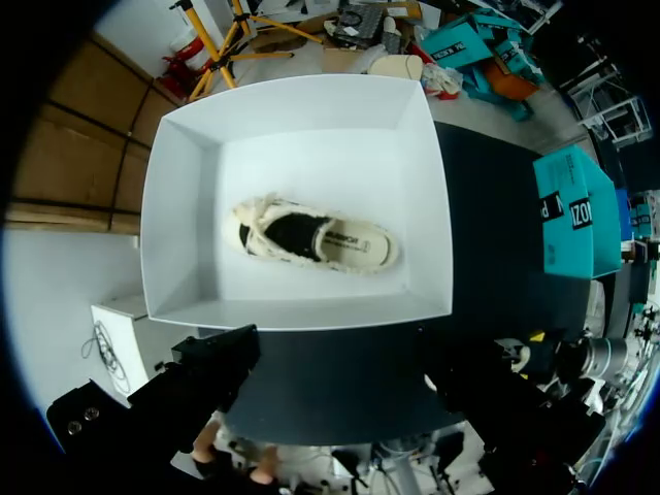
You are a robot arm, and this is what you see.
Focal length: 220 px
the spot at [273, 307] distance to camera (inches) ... 11.4
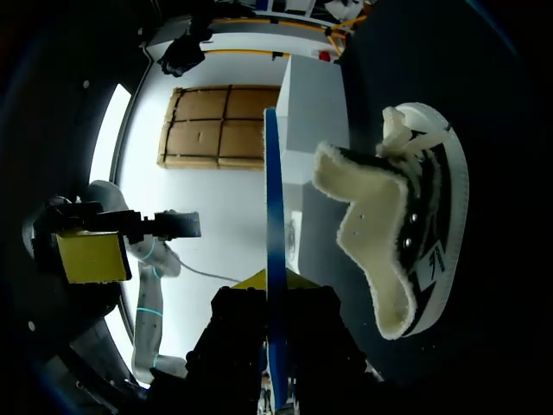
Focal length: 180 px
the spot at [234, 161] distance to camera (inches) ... 54.9
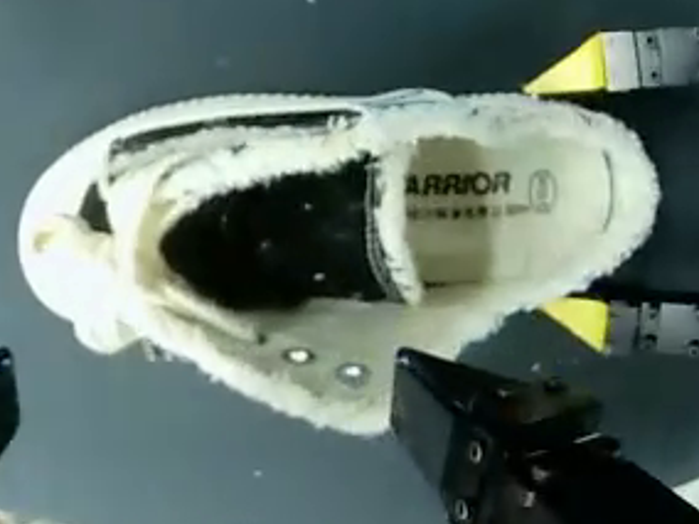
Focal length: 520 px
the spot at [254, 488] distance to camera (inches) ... 10.5
